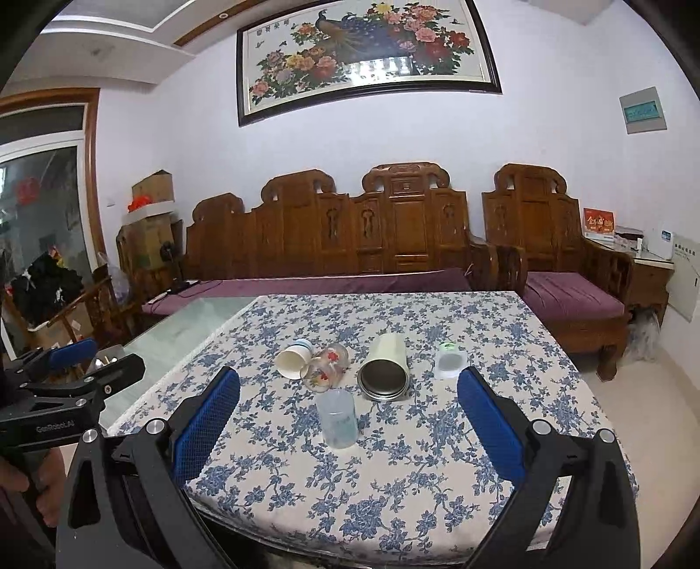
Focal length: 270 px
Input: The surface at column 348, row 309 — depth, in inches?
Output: roughly 34.2 in
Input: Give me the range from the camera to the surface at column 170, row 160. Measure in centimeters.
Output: roughly 182.1 cm
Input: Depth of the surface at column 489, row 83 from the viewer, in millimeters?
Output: roughly 1116 mm
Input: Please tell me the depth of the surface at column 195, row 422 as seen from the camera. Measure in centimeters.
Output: roughly 7.3 cm
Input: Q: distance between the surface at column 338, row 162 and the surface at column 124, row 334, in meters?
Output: roughly 1.700 m
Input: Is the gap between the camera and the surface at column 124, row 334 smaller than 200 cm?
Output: yes
